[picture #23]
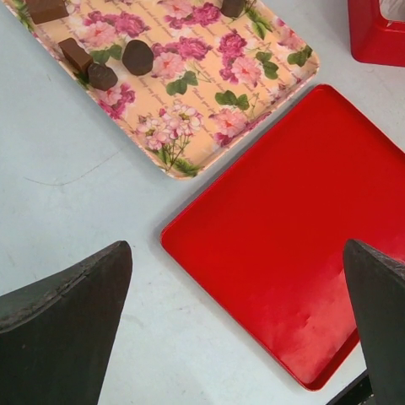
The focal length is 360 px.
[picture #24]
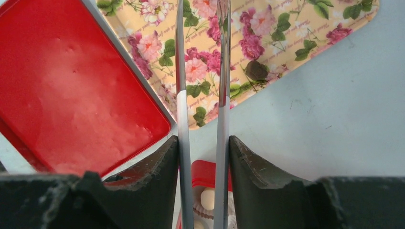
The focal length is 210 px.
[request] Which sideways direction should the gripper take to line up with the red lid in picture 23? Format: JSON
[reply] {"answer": "right"}
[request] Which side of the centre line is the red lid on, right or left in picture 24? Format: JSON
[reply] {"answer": "left"}
